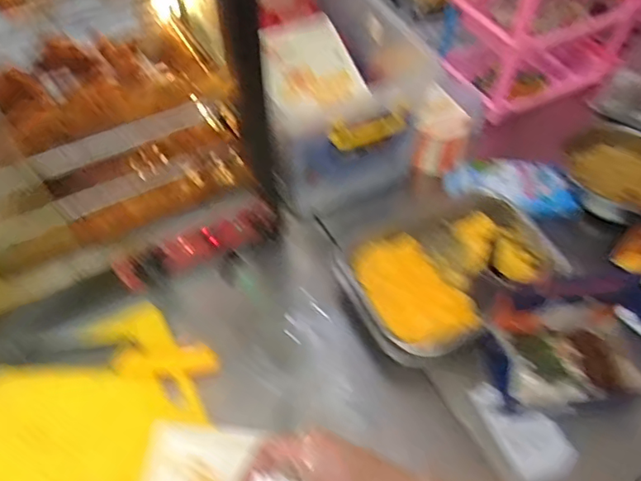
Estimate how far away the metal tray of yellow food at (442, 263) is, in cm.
83.1
